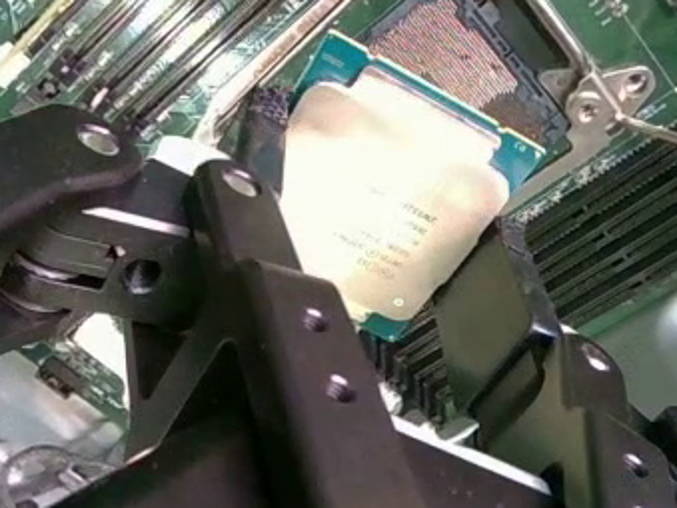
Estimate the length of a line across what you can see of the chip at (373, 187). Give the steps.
Real size: about 4.3 cm
Opposite edges: (286, 134), (472, 248)
Size in the image = sqrt((472 - 286)^2 + (248 - 134)^2) = 218 px
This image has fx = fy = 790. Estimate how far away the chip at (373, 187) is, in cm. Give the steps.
Depth = focal length * real size / size in the image = 790 * 4.3 / 218 = 15.6 cm
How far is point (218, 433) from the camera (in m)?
0.08
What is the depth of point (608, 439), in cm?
9.7
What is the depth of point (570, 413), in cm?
10.5
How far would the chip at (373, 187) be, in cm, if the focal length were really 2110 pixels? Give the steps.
Depth = focal length * real size / size in the image = 2110 * 4.3 / 218 = 41.6 cm
